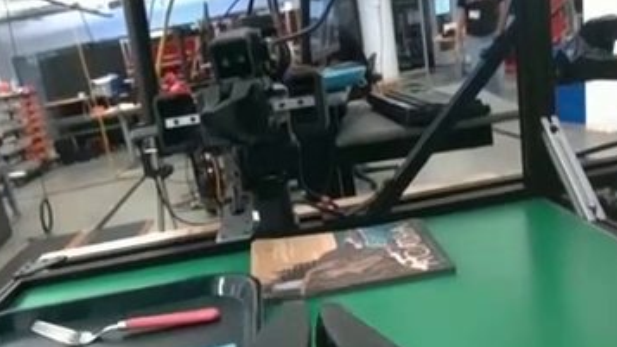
dist the spot at (x=524, y=261) to the spot at (x=180, y=342)?
(A) 0.70 metres (B) 0.19 metres (C) 0.36 metres (D) 0.10 metres
C

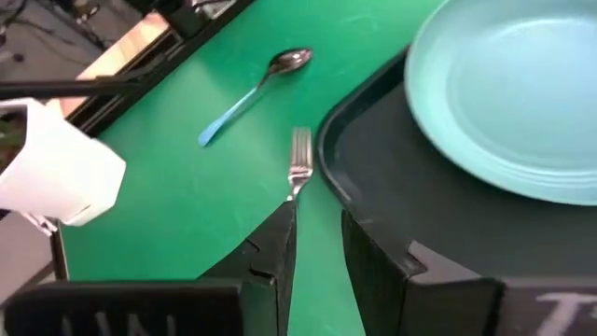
dist the spot at (x=500, y=168) to the spot at (x=19, y=265)?
(A) 2.33 metres (B) 4.40 metres
A

